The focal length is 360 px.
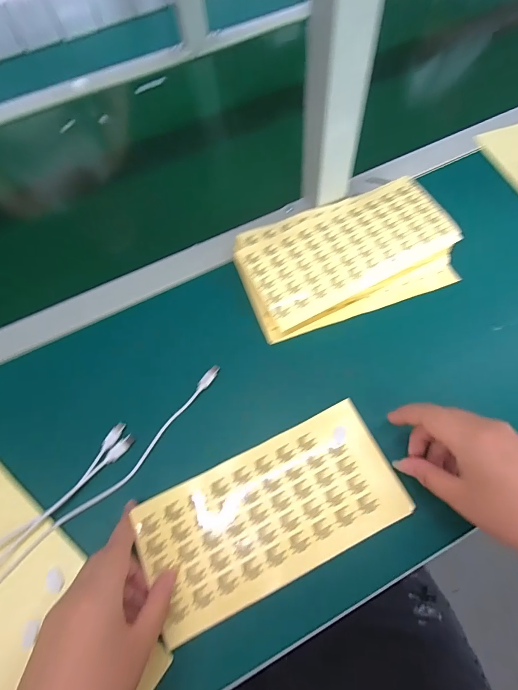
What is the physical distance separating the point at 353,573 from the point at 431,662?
19.3 cm

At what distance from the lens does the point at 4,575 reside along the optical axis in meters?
0.305

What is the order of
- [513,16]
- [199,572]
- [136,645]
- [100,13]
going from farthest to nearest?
[513,16] → [100,13] → [199,572] → [136,645]

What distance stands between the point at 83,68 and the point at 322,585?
96.0cm

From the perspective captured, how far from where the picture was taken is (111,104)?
46.35 inches

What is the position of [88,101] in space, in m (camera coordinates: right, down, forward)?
(-0.544, -0.778, 1.142)

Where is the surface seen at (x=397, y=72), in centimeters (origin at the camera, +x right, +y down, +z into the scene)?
(56.1, -110.3, 143.5)

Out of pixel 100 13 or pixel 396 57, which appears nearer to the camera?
pixel 100 13

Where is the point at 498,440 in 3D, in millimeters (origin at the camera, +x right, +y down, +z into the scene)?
(162, 64, 242)

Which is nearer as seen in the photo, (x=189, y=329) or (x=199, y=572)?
(x=199, y=572)

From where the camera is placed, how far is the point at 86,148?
49.58 inches

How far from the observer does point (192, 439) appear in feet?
1.293

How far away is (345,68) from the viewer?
294 millimetres

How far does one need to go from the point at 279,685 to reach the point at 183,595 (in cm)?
11.9

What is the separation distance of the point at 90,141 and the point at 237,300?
118.8cm

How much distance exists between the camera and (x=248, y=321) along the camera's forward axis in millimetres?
435

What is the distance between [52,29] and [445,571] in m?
1.164

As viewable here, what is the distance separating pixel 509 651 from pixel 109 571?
61.5cm

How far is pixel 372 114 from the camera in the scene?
157.6 centimetres

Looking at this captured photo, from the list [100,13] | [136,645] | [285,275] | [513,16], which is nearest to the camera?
[136,645]

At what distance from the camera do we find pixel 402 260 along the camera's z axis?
1.243 ft

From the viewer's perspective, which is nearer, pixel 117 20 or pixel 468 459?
pixel 468 459

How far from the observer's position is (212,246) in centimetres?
44.3
